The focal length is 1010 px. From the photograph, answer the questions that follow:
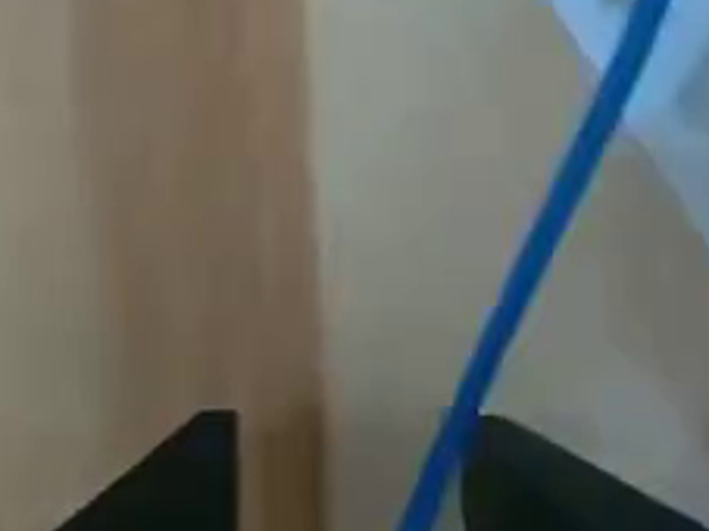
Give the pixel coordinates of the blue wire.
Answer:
(598, 114)

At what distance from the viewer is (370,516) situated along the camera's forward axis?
126mm

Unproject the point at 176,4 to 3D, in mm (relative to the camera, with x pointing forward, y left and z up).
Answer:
(136, 24, 35)

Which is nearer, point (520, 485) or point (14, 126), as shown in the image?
point (520, 485)

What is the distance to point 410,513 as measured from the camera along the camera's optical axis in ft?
0.412

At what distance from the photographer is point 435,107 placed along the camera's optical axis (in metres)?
0.131

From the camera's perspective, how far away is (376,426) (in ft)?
0.417

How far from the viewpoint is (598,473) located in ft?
0.297

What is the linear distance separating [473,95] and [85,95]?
5.2cm

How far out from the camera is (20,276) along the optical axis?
0.433ft

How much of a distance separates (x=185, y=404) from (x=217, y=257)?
20mm

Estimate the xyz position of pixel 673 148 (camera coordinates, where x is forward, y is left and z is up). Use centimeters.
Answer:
(12.2, -3.7, 1.4)

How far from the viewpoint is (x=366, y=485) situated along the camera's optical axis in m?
0.126

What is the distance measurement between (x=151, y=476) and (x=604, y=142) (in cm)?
7.1

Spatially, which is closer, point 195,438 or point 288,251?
point 195,438

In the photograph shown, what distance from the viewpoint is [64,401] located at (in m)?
0.130

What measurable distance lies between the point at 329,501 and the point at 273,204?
0.039m
